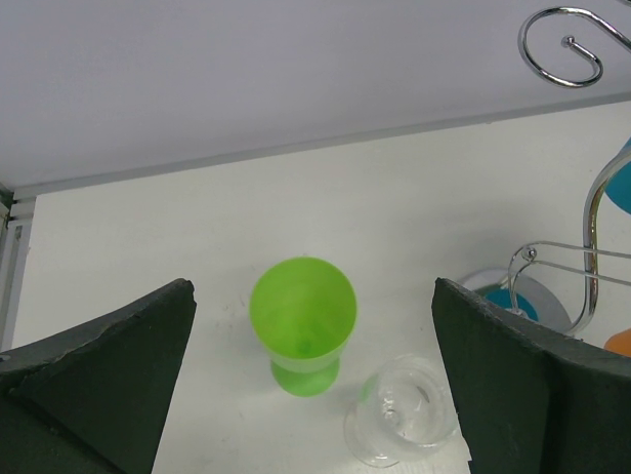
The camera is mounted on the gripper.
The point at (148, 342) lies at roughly 10.8 centimeters from the camera.
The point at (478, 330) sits 10.7 centimeters from the camera.
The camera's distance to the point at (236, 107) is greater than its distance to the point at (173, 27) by 11.0 centimeters.
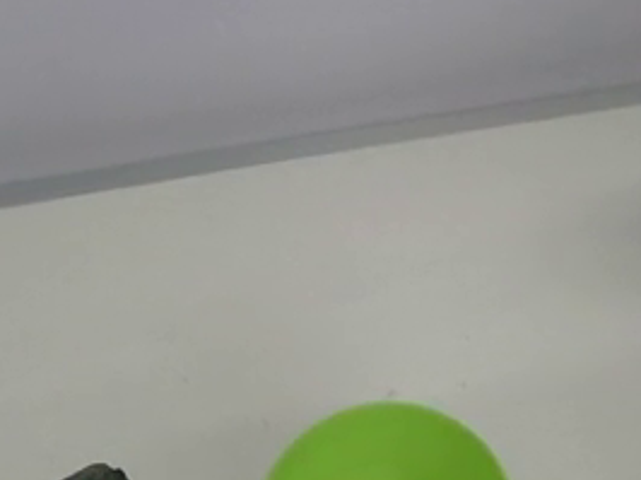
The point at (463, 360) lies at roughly 51.2 centimeters from the camera.
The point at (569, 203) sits 57.7 centimeters from the camera.
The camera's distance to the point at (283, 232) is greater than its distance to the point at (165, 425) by 7.6 centimeters.
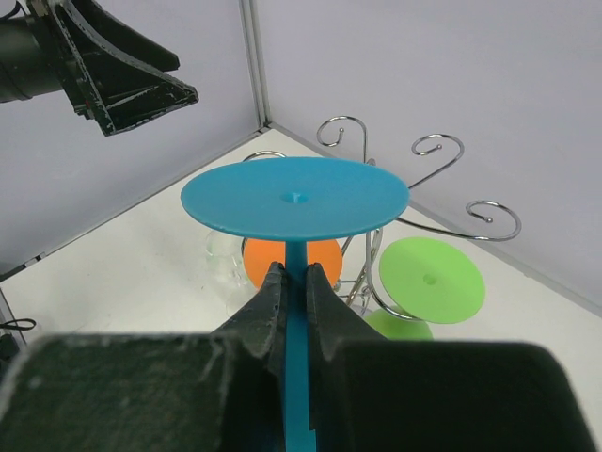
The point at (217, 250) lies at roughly 72.3 centimeters from the camera.
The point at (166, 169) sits 92.8 centimeters from the camera.
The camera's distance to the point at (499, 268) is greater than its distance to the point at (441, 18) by 11.3 centimeters.
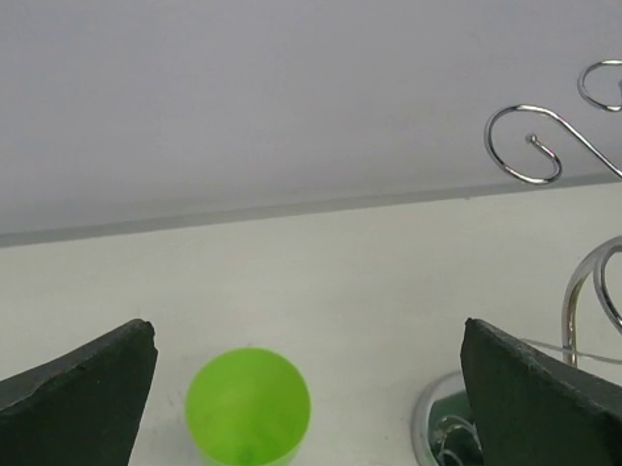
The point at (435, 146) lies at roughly 69.9 centimeters from the camera.
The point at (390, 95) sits 61.7 centimeters from the camera.
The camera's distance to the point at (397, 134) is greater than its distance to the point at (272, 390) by 29.0 centimeters.
